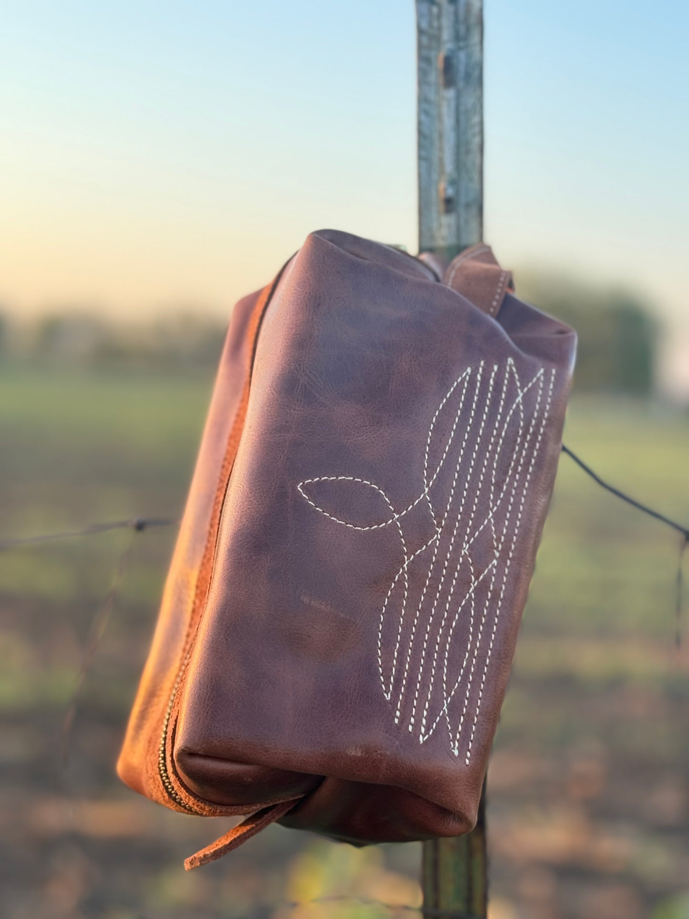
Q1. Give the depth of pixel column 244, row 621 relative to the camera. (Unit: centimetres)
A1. Somewhere near 49.5 centimetres.

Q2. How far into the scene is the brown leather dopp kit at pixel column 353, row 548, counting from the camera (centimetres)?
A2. Approximately 50.5 centimetres.

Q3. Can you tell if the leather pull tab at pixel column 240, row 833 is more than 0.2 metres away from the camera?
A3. yes

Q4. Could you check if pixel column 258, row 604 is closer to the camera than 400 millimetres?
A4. no

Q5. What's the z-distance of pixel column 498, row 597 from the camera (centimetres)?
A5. Looks like 52.4 centimetres.

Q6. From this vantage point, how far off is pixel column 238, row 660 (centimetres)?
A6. It's 49.1 centimetres away.

